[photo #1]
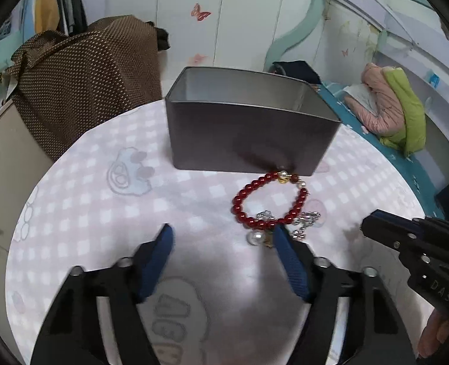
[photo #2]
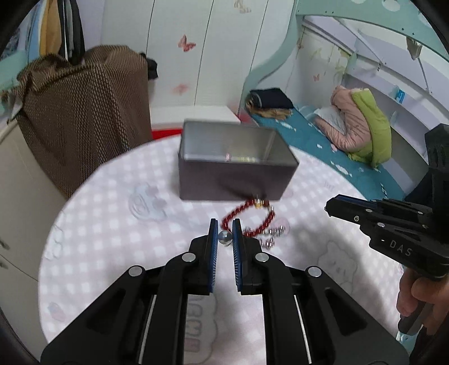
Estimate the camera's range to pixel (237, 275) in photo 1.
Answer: The estimated depth of pixel (237, 275) in photo 1 from the camera is 4.3 in.
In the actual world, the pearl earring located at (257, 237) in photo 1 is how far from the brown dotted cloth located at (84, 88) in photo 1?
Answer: In the real scene, the pearl earring located at (257, 237) in photo 1 and the brown dotted cloth located at (84, 88) in photo 1 are separated by 22.9 in, point to point.
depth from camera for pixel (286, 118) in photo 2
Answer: By my estimate, pixel (286, 118) in photo 2 is 48.9 in from the camera.
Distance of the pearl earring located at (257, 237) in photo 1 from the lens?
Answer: The distance from the camera to the pearl earring located at (257, 237) in photo 1 is 4.9 in.
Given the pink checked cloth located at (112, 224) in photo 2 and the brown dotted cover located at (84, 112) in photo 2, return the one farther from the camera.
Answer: Out of the pink checked cloth located at (112, 224) in photo 2 and the brown dotted cover located at (84, 112) in photo 2, the one further from the camera is the brown dotted cover.
